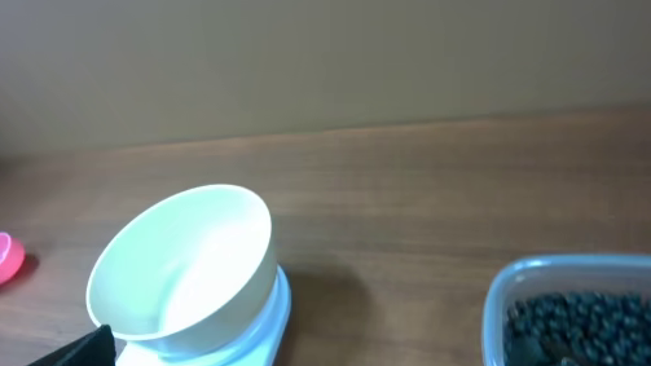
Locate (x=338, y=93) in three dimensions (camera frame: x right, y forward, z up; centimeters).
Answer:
(1.8, 59.4, 12.4)

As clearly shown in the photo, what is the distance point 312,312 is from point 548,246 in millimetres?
226

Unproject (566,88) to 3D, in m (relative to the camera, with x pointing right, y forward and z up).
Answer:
(0.287, 0.508, 0.113)

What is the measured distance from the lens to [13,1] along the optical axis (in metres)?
0.629

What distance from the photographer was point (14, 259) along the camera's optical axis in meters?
0.559

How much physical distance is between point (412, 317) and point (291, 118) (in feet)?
1.233

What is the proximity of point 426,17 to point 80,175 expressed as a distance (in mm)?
641

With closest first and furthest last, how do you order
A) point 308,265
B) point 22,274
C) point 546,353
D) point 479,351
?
point 546,353, point 479,351, point 308,265, point 22,274

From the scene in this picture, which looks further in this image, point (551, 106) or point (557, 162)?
point (551, 106)

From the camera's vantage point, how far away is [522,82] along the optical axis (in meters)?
0.516

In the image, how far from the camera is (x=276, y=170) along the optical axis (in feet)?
1.946

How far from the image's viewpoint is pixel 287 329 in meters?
0.388

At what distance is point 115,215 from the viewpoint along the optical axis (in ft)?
2.026

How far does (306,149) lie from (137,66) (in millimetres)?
297

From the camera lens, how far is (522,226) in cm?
40.7

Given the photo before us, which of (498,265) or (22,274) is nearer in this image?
(498,265)

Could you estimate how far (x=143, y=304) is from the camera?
0.389 meters
